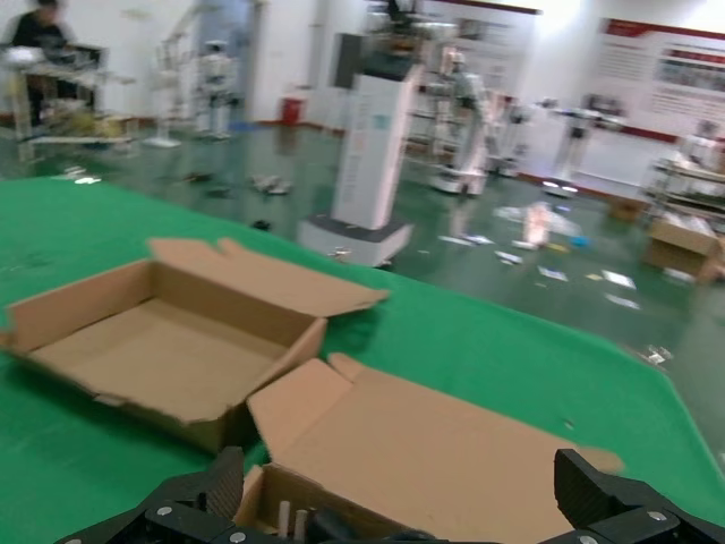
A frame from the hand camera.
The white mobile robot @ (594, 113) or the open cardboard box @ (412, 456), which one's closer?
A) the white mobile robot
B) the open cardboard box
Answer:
B) the open cardboard box
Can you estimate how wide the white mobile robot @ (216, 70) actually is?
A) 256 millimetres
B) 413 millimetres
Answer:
B) 413 millimetres
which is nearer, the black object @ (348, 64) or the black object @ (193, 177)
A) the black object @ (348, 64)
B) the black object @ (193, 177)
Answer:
B) the black object @ (193, 177)
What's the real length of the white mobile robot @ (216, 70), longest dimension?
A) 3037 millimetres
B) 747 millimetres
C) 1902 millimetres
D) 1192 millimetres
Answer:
D) 1192 millimetres
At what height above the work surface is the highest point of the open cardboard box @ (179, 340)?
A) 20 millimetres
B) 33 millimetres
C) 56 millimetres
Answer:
C) 56 millimetres
